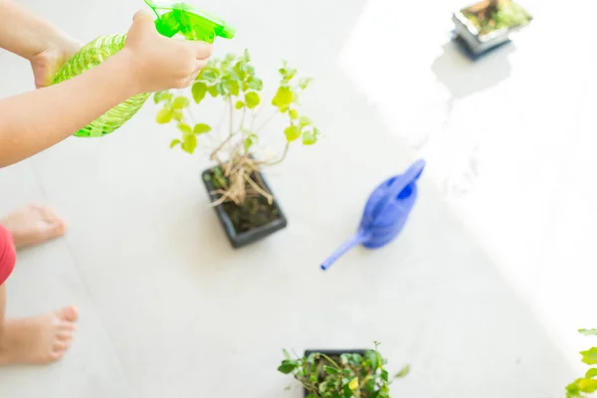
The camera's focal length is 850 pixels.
Q1. What is the distance between the small potted plant seen at (240, 140) and the black plastic pot seen at (228, 222), measured point to point? Reply in plain English.
A1. The Euclidean distance from the small potted plant seen at (240, 140) to the black plastic pot seen at (228, 222) measures 0.15 m.

Q2. If you measured straight from pixel (85, 21) to the blue watering can seen at (384, 213) with a ruler, what would you get? Reply in plain English.
A2. The 3D distance between pixel (85, 21) and the blue watering can seen at (384, 213) comes to 0.74 m.

Q3. How far is the black plastic pot seen at (228, 222) from me, looking through this camera? Reply in plain English.
A3. The black plastic pot seen at (228, 222) is at a depth of 1.43 m.

Q4. Give me the depth of the small potted plant seen at (240, 140). Reply in plain English.
A4. The small potted plant seen at (240, 140) appears at a camera distance of 1.46 m.

Q5. What depth would a depth sensor at the camera report for the blue watering can? Reply in plain English.
A5. The scene depth at the blue watering can is 1.40 m.

Q6. Pixel (229, 333) or pixel (428, 65), which one's closer? Reply in plain English.
A6. For pixel (428, 65) versus pixel (229, 333), closer to the camera is pixel (229, 333).

